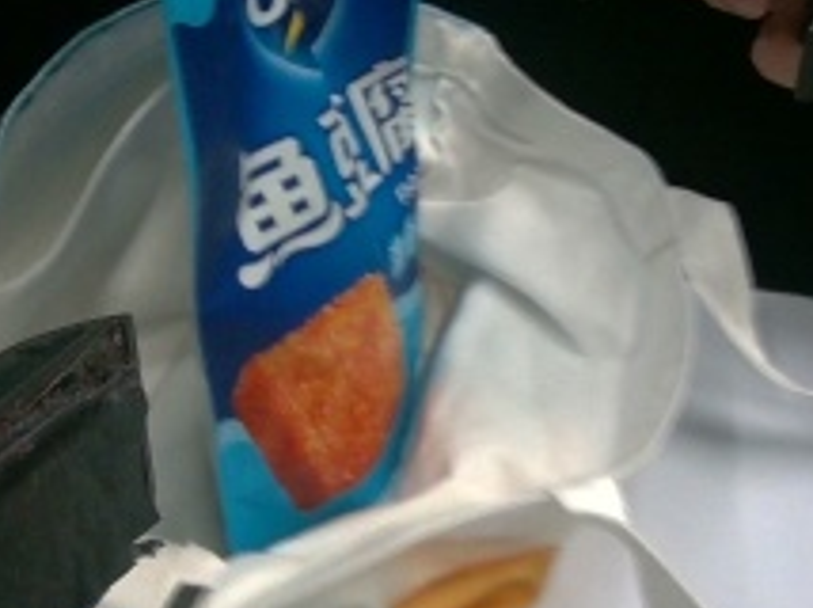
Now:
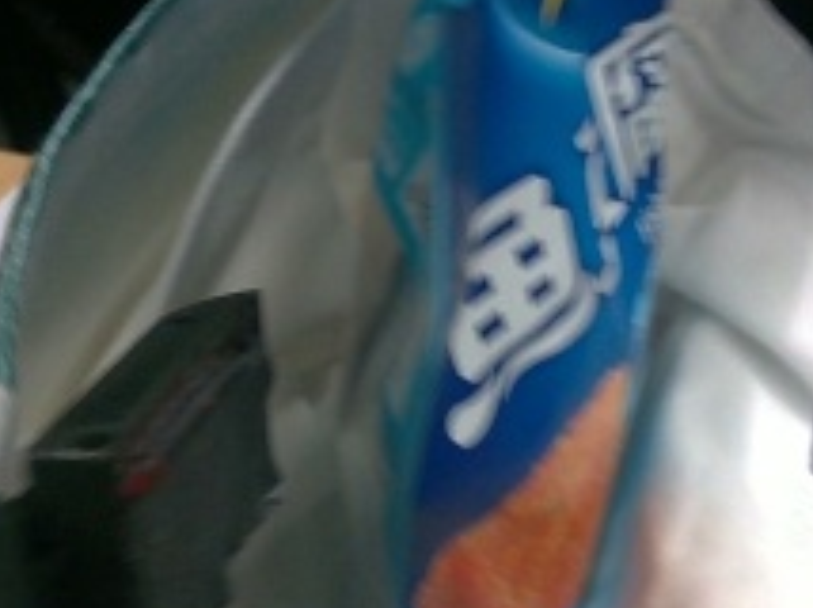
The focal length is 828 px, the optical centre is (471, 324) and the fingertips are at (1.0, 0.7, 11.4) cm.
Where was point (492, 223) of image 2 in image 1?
[261, 163]
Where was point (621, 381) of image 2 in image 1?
[378, 285]
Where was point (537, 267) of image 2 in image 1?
[296, 191]
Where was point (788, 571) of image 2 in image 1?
[512, 420]
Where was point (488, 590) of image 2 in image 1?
[289, 413]
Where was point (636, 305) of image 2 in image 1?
[394, 240]
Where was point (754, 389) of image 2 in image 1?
[513, 321]
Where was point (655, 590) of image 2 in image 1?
[424, 439]
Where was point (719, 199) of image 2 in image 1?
[491, 196]
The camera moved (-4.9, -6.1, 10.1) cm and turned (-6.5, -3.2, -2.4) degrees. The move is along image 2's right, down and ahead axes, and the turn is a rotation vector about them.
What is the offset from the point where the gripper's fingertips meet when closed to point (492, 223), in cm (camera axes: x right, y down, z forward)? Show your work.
Same point in image 1: (261, 163)
Lens distortion: small
Without the rotation = (261, 163) rotated by (6.5, 3.2, 2.4) degrees = (313, 58)
Shift in x = 313 - 492 = -179 px
Pixels from centre = 313 - 471 = -158 px
Depth = (focal length * move right - pixels from centre * move ahead) / shift = (828 * (-4.9) - (-158) * 10.1) / (-179) = (-4057.2 - (-1595.8)) / (-179) = -2461.4 / (-179) = 13.8 cm
Right of the camera = (x - centre x) * depth / focal length = (492 - 471) * 13.8 / 828 = 0.4 cm
Down from the camera = (y - centre y) * depth / focal length = (223 - 324) * 13.8 / 828 = -1.7 cm
Offset = (right, down, depth) - fingertips = (0.4, -1.7, 13.8) - (1.0, 0.7, 11.4) = (-0.6, -2.4, 2.4) cm
Would closing now pinch that exact spot? no
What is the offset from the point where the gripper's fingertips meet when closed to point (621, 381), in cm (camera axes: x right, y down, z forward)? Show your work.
Same point in image 1: (378, 285)
Lens distortion: small
Without the rotation = (378, 285) rotated by (6.5, 3.2, 2.4) degrees = (427, 187)
Shift in x = 427 - 621 = -194 px
Pixels from centre = 427 - 471 = -44 px
Depth = (focal length * move right - pixels from centre * move ahead) / shift = (828 * (-4.9) - (-44) * 10.1) / (-194) = (-4057.2 - (-444.4)) / (-194) = -3612.8 / (-194) = 18.6 cm
Right of the camera = (x - centre x) * depth / focal length = (621 - 471) * 18.6 / 828 = 3.4 cm
Down from the camera = (y - centre y) * depth / focal length = (381 - 324) * 18.6 / 828 = 1.3 cm
Offset = (right, down, depth) - fingertips = (3.4, 1.3, 18.6) - (1.0, 0.7, 11.4) = (2.4, 0.6, 7.2) cm
Would closing now pinch that exact spot? no
